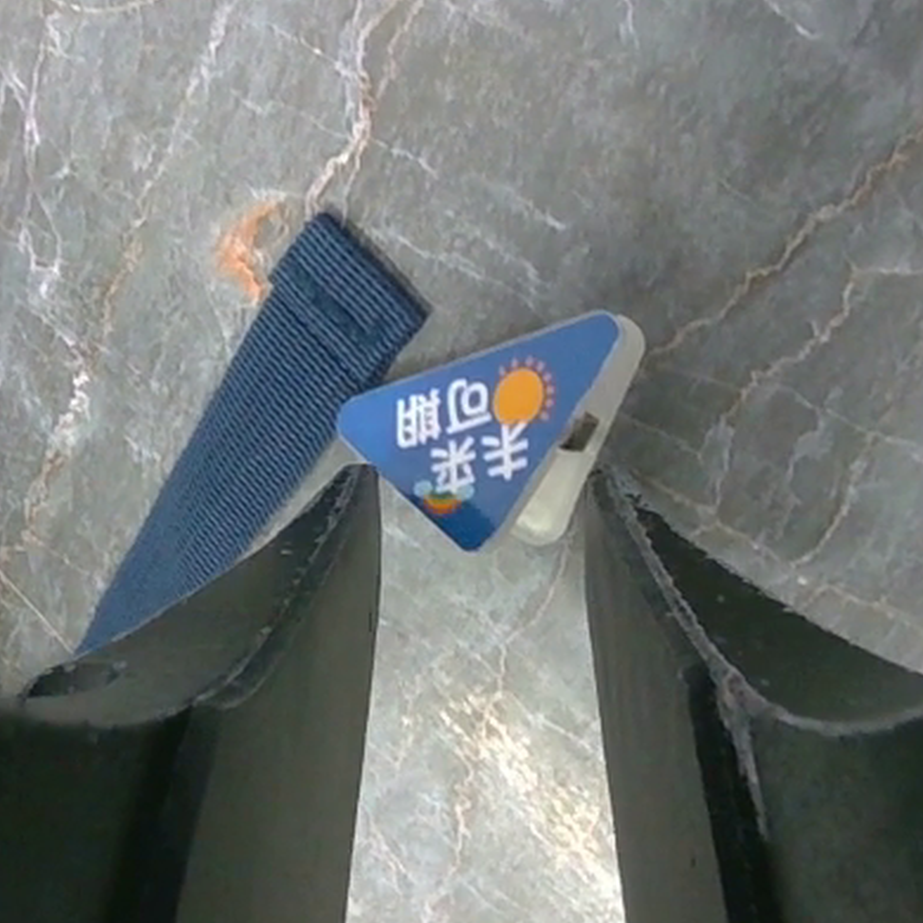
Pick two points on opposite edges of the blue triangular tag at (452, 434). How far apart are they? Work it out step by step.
Actual size: about 3.3 cm
Edge pixels: (400, 493), (546, 329)
Apparent size = sqrt((546 - 400)^2 + (493 - 329)^2) = 220 px
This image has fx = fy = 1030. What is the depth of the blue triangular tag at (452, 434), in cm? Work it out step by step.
Distance from the camera = focal length * actual size / apparent size = 1030 * 3.3 / 220 = 15.4 cm
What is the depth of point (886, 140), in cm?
12.5
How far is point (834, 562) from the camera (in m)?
0.139
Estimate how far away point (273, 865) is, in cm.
7.2
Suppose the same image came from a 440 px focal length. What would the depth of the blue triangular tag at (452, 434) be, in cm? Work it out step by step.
Distance from the camera = focal length * actual size / apparent size = 440 * 3.3 / 220 = 6.6 cm
